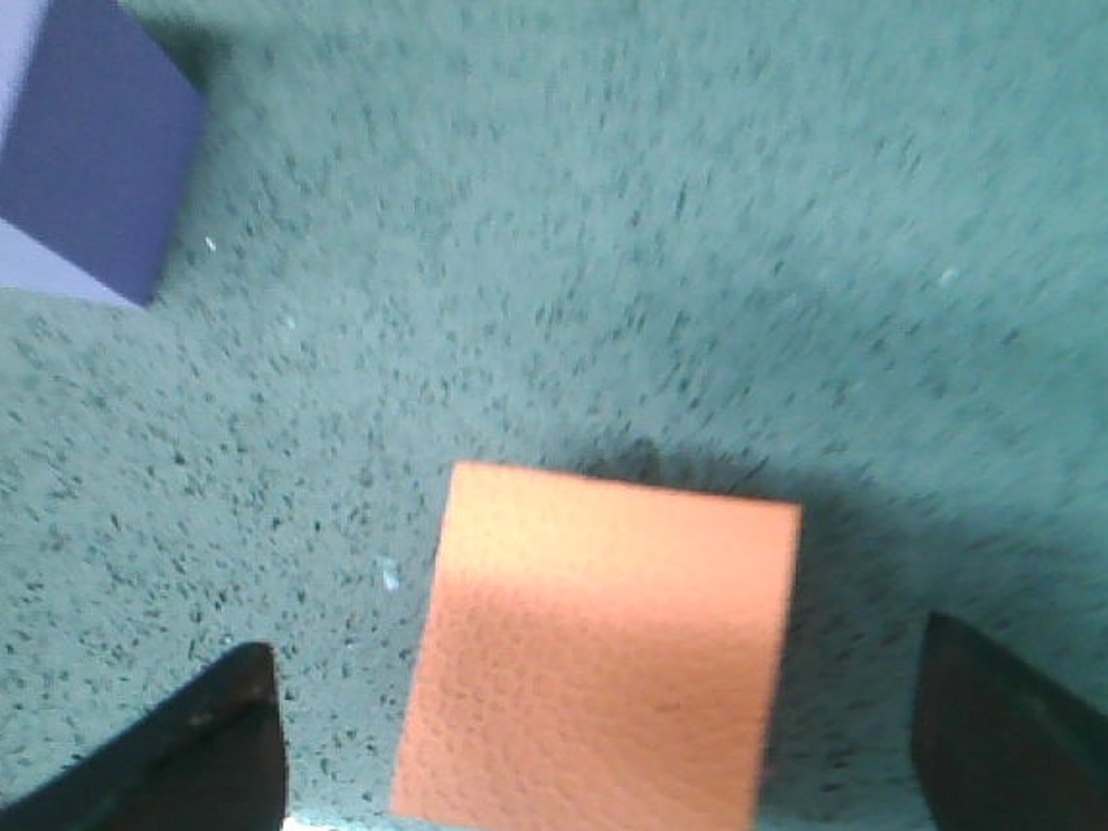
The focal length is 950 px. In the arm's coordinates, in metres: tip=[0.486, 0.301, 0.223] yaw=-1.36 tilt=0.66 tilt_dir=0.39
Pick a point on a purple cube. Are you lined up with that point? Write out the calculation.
Purple cube: pixel (83, 114)
Where the gripper would land, going straight down: (638, 706)
Gap right in the picture ≈ -0.116 m
Gap up in the picture ≈ 0.125 m
Picture right, in the arm's axes = (cos(yaw), sin(yaw)) = (cos(-1.36), sin(-1.36)) = (0.209, -0.978)
Picture up, in the arm's axes = (-sin(yaw), cos(yaw)) = (0.978, 0.209)
Move = gap right · picture right + gap up · picture up = -0.116 · (0.209, -0.978) + 0.125 · (0.978, 0.209) = (0.098, 0.140) m
Target = tip + move = (0.486, 0.301) + (0.098, 0.140) = (0.584, 0.441) m
Distance to move = √(0.098² + 0.140²) = 0.171 m
Lined up (within 0.02 m)? 0.171 ≥ 0.02, so no
